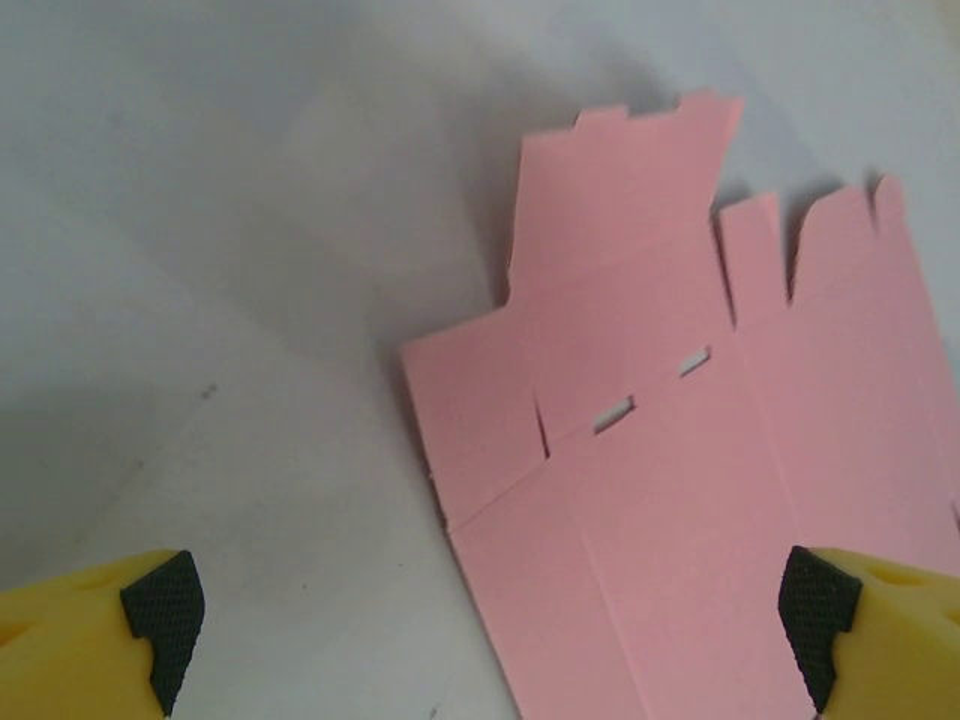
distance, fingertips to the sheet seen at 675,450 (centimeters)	11.6
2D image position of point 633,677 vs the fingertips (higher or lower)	lower
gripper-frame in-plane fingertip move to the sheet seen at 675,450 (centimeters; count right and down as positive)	(6.1, 3.8)
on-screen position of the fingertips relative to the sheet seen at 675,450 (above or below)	below
